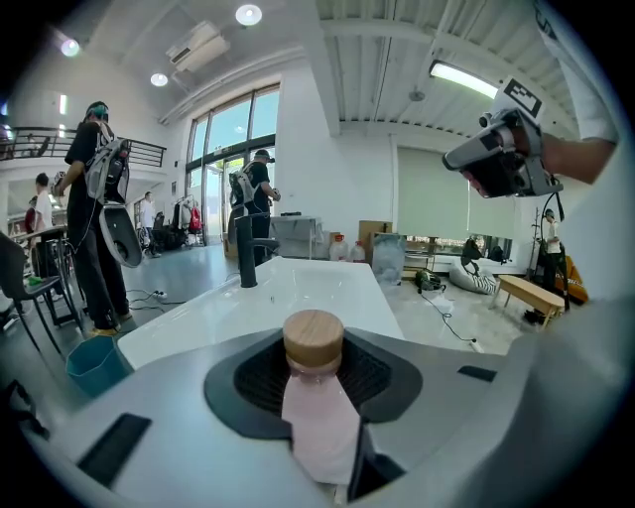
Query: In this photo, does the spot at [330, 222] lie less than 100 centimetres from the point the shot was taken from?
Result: no
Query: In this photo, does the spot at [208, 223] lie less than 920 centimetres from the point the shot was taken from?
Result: yes
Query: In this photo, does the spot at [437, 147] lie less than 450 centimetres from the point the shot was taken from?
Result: yes
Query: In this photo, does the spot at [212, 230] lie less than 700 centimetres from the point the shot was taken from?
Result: yes
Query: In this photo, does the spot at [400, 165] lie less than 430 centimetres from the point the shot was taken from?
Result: yes
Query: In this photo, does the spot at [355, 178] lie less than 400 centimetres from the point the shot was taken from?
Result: yes
